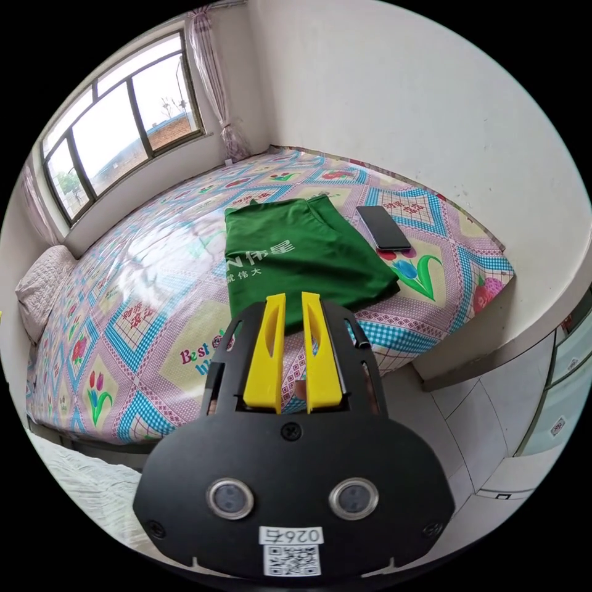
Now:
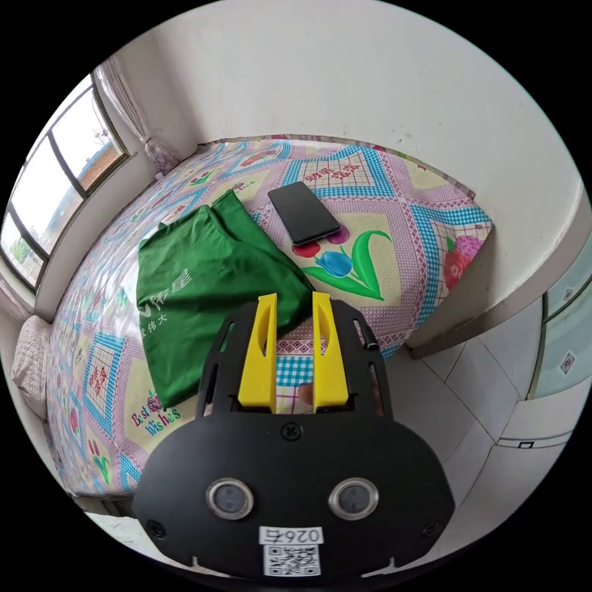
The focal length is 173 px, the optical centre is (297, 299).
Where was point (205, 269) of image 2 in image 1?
[310, 244]
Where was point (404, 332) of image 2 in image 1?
[442, 332]
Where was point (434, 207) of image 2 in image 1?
[473, 252]
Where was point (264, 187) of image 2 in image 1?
[349, 202]
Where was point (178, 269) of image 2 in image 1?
[277, 239]
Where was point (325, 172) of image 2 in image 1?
[398, 204]
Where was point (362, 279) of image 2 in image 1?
[423, 284]
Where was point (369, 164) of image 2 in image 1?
[431, 208]
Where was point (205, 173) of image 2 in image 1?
[285, 173]
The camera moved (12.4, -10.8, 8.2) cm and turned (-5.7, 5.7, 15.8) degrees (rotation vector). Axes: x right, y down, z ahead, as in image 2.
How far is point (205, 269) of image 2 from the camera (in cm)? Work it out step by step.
In image 1: (310, 244)
Lens distortion: too large to triangulate
Estimated depth ≈ 30.3 cm
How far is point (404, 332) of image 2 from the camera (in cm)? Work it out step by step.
In image 1: (442, 332)
Lens distortion: too large to triangulate
Estimated depth ≈ 28.1 cm
